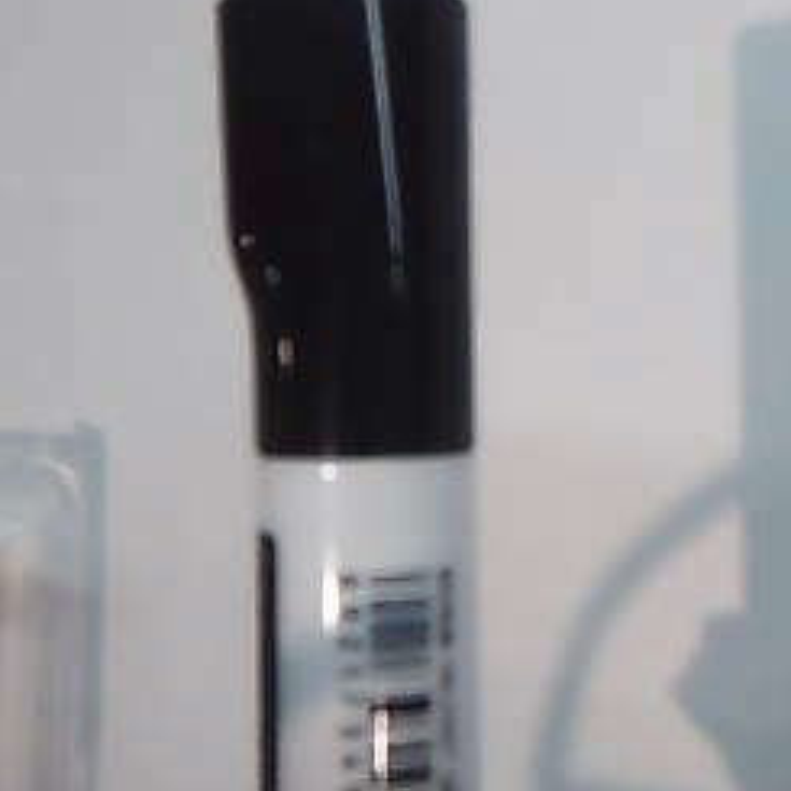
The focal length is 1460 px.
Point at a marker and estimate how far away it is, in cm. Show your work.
Location: (347, 59)
Endpoints: (260, 566), (469, 557)
Span in the image = √((469 − 260)² + (566 − 557)²) = 209 px
Actual span ≈ 1.3 cm
Distance = focal length × actual span ÷ span in the image = 1460 × 1.3 ÷ 209 = 9.1 cm
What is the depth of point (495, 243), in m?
0.186
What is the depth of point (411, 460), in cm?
8.8
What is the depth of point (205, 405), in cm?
20.6
